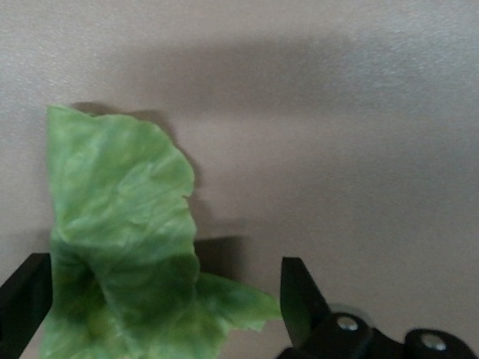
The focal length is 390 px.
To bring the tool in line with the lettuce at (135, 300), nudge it left.
